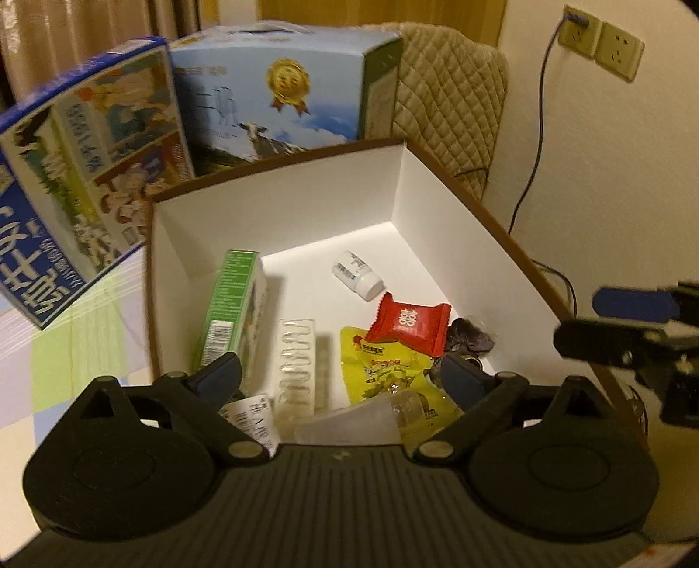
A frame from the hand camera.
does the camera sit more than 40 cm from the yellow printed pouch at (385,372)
No.
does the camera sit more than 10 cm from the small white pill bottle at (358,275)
Yes.
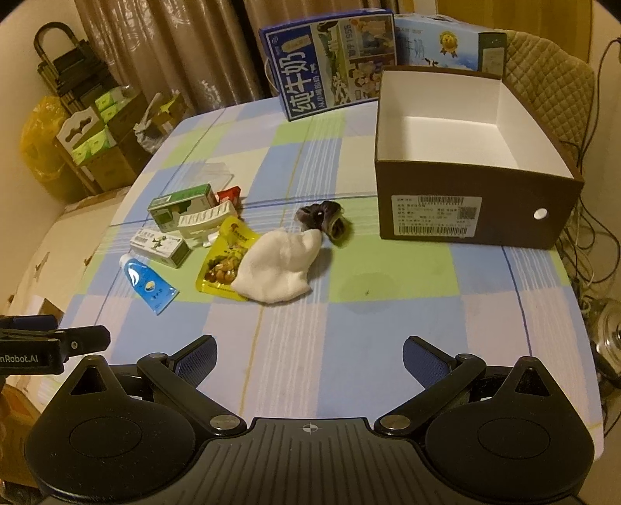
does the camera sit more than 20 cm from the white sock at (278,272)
Yes.
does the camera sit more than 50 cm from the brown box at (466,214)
No.
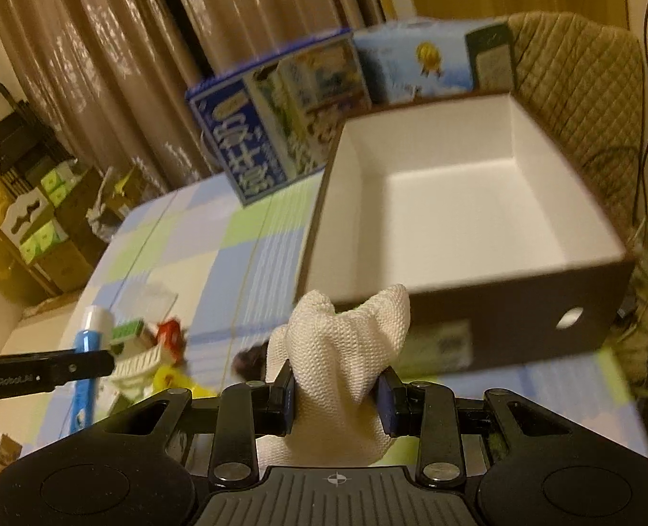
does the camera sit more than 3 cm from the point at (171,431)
Yes.
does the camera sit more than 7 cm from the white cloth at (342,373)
Yes.
